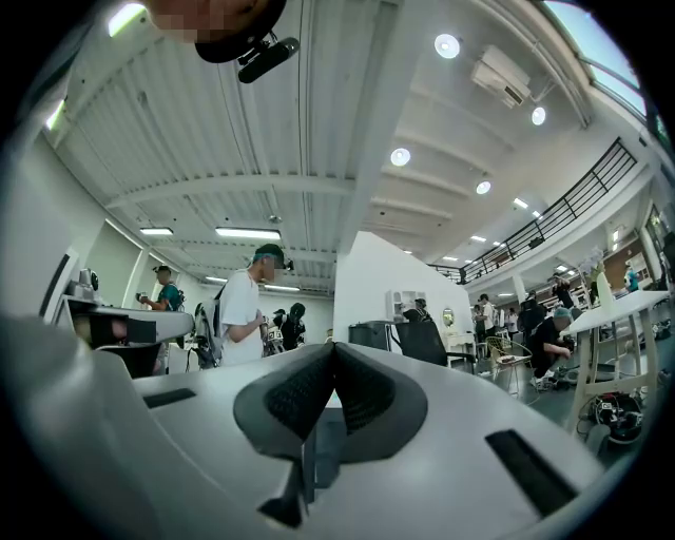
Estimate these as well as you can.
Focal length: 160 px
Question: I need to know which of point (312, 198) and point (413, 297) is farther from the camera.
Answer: Point (413, 297)

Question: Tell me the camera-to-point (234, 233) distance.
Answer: 2.31 metres

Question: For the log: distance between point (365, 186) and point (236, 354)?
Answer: 1.83 metres

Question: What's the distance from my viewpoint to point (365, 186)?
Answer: 1.61 metres

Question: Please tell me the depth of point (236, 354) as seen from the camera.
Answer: 0.70 metres

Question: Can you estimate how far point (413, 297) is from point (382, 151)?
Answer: 3.14 metres

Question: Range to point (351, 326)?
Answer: 2.39 metres

